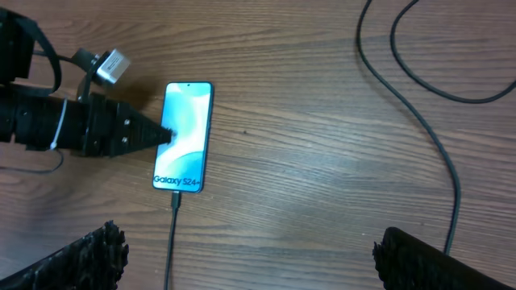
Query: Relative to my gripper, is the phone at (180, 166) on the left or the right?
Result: Relative to the end effector, the phone at (180, 166) falls on the left.
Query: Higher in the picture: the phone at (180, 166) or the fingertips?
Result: In the picture, the phone at (180, 166) appears higher than the fingertips.
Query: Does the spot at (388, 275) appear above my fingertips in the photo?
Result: No.
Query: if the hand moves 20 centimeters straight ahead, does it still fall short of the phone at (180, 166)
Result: yes
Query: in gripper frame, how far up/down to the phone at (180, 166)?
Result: In gripper coordinates, the vertical correction needed to align with the phone at (180, 166) is 10.9 centimeters down.
